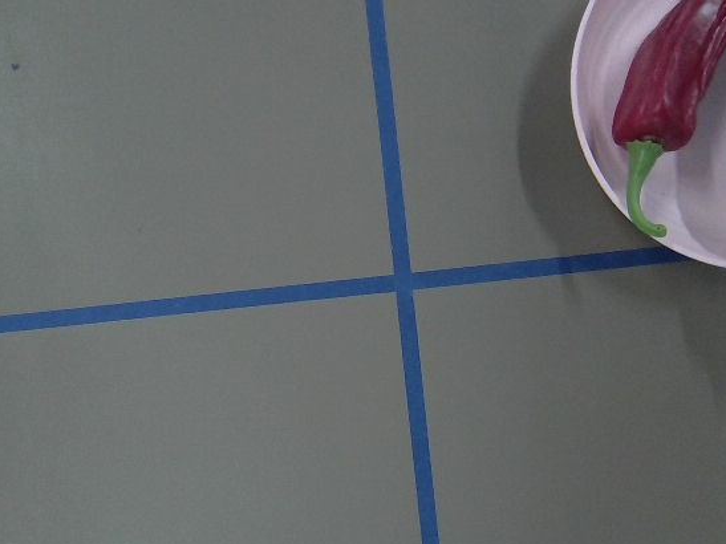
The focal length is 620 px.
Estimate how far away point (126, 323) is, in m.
0.370
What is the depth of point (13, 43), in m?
0.373
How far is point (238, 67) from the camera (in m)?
0.366
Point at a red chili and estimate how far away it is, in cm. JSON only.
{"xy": [673, 67], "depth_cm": 31.6}
